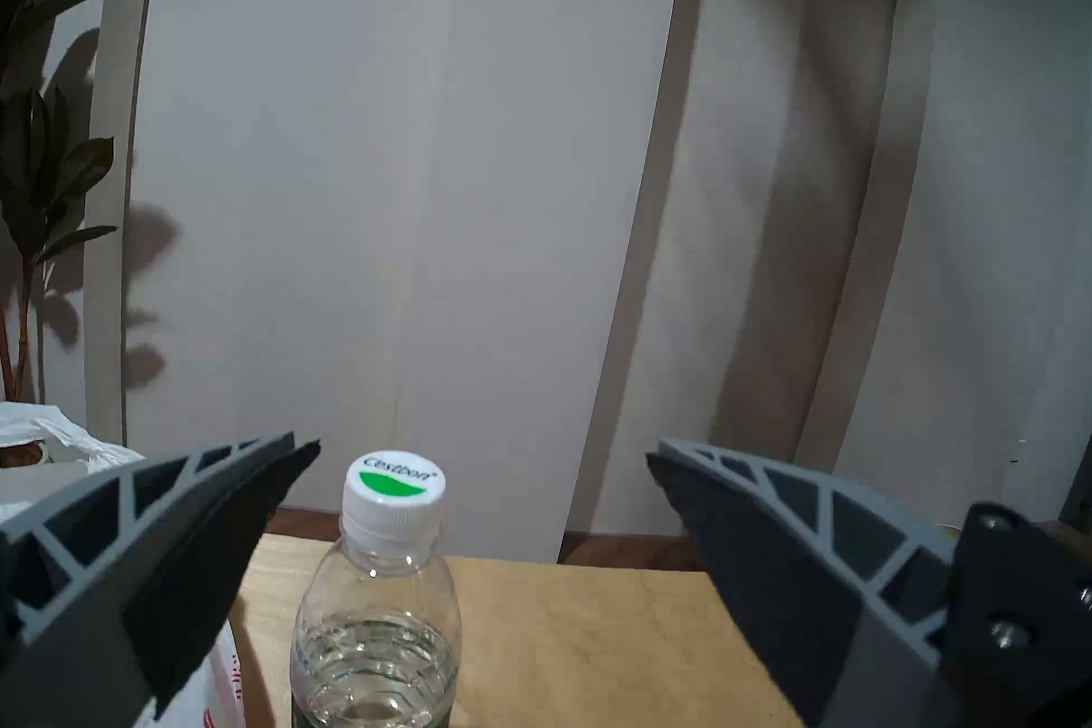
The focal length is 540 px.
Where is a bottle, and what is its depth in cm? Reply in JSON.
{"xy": [375, 665], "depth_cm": 16.4}
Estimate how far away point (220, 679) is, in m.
0.211
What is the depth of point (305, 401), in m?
1.522
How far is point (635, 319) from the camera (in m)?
1.559
